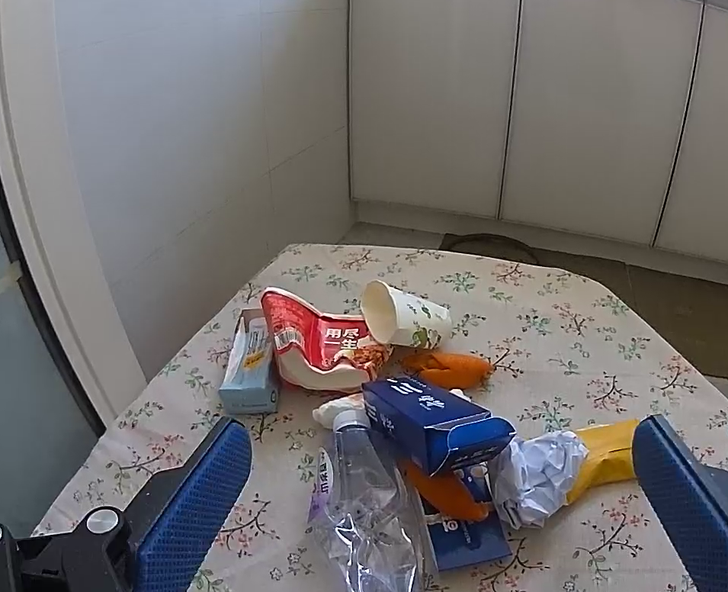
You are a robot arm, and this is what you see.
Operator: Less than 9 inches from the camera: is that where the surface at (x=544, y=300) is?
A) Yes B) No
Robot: B) No
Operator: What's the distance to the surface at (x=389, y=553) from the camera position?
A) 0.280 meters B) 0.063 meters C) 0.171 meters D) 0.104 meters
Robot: A) 0.280 meters
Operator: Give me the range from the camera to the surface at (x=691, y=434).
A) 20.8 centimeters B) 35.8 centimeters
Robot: B) 35.8 centimeters
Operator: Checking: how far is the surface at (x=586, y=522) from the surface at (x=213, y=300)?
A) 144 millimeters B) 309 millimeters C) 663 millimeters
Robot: C) 663 millimeters
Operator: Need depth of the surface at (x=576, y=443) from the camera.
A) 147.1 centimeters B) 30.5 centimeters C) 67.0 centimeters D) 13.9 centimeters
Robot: B) 30.5 centimeters
